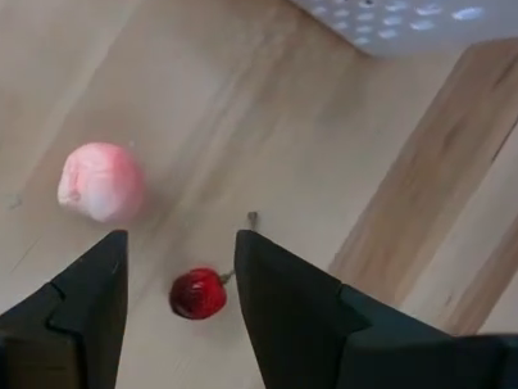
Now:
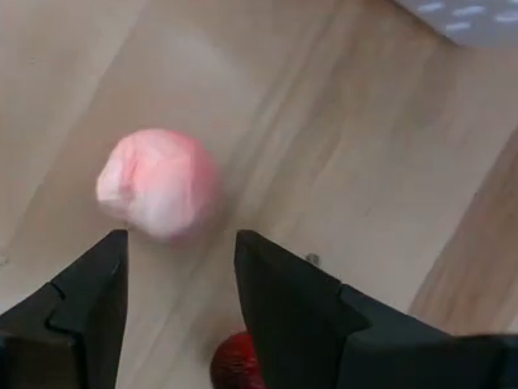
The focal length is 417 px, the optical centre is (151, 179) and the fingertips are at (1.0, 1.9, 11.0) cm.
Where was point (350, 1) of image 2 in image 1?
[286, 20]
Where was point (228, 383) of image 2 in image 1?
[181, 300]
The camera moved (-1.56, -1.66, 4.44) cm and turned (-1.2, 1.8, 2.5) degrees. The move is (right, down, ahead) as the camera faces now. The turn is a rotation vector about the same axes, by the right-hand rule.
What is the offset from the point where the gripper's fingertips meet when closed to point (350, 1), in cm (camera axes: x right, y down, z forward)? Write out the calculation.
In image 1: (286, 20)
Lens distortion: small
Corrected for the turn = (286, 20) rotated by (1.2, -1.8, -2.5) degrees = (266, 6)
Disparity in x = 266 − 350 = -84 px
Pixels from centre = 266 − 151 = 115 px
Depth = (focal length × move right − pixels from centre × move ahead) / disparity = (417 × (-1.56) − 115 × 4.44) / (-84) = (-650.52 − 510.6) / (-84) = -1161.12 / (-84) = 13.8 cm
Right of the camera = (x − centre x) × depth / focal length = (350 − 151) × 13.8 / 417 = 6.6 cm
Down from the camera = (y − centre y) × depth / focal length = (1 − 179) × 13.8 / 417 = -5.9 cm
From the fingertips = (right, down, depth) − fingertips = (6.6, -5.9, 13.8) − (1.0, 1.9, 11.0) = (5.6, -7.8, 2.8) cm
If I closed now, would that point be between the fingertips? no
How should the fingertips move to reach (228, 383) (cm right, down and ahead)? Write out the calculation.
In image 1: (181, 300)
Lens distortion: small
Corrected for the turn = (181, 300) rotated by (1.2, -1.8, -2.5) degrees = (173, 289)
Disparity in y = 289 − 383 = -94 px
Pixels from centre = 289 − 179 = 110 px
Depth = (focal length × move down − pixels from centre × move ahead) / disparity = (417 × (-1.66) − 110 × 4.44) / (-94) = (-692.22 − 488.4) / (-94) = -1180.62 / (-94) = 12.6 cm
Right of the camera = (x − centre x) × depth / focal length = (228 − 151) × 12.6 / 417 = 2.3 cm
Down from the camera = (y − centre y) × depth / focal length = (383 − 179) × 12.6 / 417 = 6.2 cm
From the fingertips = (right, down, depth) − fingertips = (2.3, 6.2, 12.6) − (1.0, 1.9, 11.0) = (1.3, 4.3, 1.6) cm
If I closed now, would that point be between the fingertips? no
